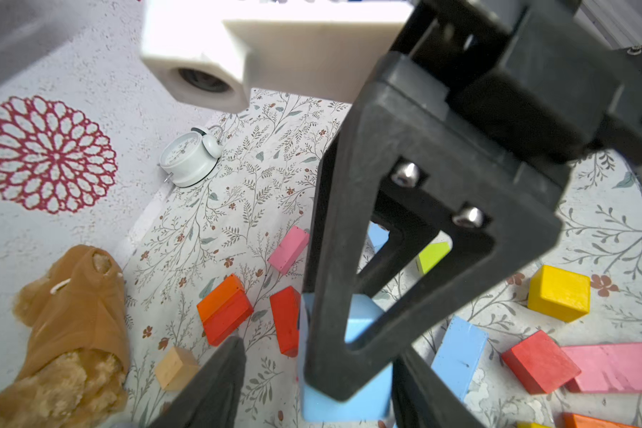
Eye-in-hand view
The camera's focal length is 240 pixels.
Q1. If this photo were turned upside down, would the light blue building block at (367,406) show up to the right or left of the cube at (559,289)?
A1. Right

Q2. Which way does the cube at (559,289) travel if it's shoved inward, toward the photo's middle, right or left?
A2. Left

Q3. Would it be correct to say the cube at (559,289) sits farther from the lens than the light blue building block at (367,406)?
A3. Yes

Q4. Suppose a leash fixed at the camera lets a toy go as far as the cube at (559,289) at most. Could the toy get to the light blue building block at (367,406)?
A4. Yes

